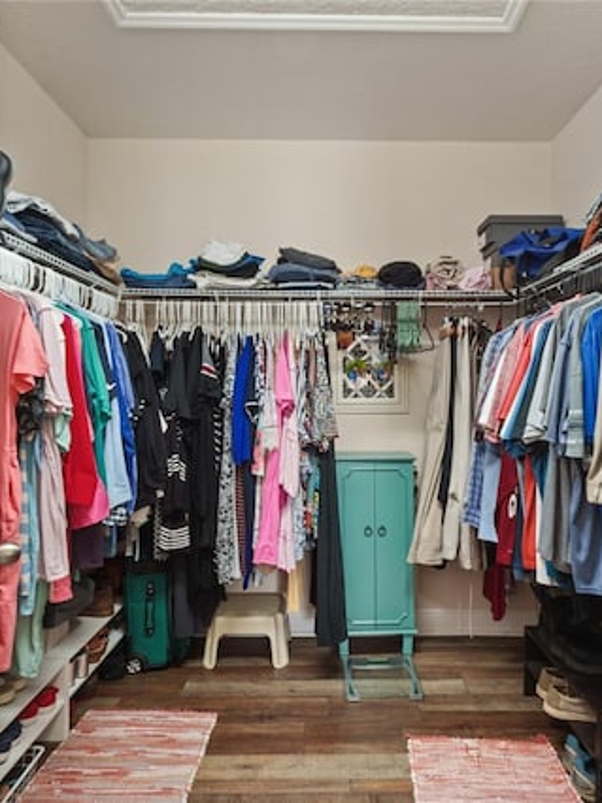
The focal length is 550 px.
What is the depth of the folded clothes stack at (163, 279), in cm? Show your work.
Edge pixels: (120, 274), (195, 272)
Actual size ≈ 35.7 cm
Size in the image = √((195 - 120)² + (274 - 272)²) = 75 px
Distance from the camera = focal length · actual size / size in the image = 550 · 35.7 / 75 = 261.8 cm
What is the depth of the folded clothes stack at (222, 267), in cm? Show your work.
Edge pixels: (189, 265), (264, 263)
Actual size ≈ 35.4 cm
Size in the image = √((264 - 189)² + (265 - 263)²) = 75 px
Distance from the camera = focal length · actual size / size in the image = 550 · 35.4 / 75 = 259.6 cm
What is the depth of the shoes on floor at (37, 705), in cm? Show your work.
Edge pixels: (20, 721), (57, 687)
Actual size ≈ 18.0 cm
Size in the image = √((57 - 20)² + (721 - 687)²) = 50 px
Distance from the camera = focal length · actual size / size in the image = 550 · 18.0 / 50 = 198.0 cm
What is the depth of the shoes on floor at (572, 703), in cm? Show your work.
Edge pixels: (550, 685), (592, 722)
Actual size ≈ 20.2 cm
Size in the image = √((592 - 550)² + (722 - 685)²) = 56 px
Distance from the camera = focal length · actual size / size in the image = 550 · 20.2 / 56 = 198.4 cm
